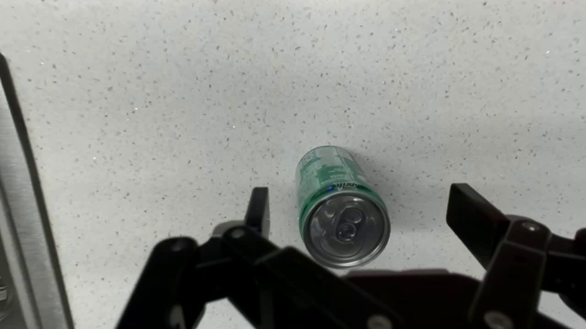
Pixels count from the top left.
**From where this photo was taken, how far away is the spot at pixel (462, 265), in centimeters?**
33.2 cm.

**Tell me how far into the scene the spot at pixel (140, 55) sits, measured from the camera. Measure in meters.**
0.261 m.

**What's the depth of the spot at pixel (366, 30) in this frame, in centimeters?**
26.3 cm.

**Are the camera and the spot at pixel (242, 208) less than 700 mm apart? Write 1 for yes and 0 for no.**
1

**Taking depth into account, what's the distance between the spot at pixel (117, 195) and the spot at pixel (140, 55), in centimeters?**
12.2 cm.

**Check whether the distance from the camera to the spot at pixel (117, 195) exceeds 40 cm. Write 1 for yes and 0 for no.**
0

